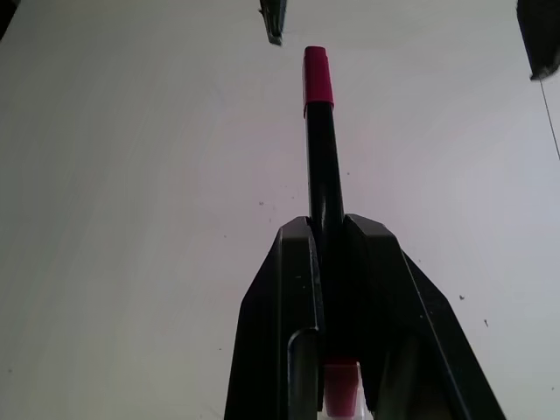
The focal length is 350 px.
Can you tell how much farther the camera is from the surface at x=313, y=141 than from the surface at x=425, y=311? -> 4.1cm
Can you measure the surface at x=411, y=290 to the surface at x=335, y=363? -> 2.4cm
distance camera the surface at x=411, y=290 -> 6.3cm
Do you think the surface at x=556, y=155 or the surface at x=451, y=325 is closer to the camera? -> the surface at x=451, y=325
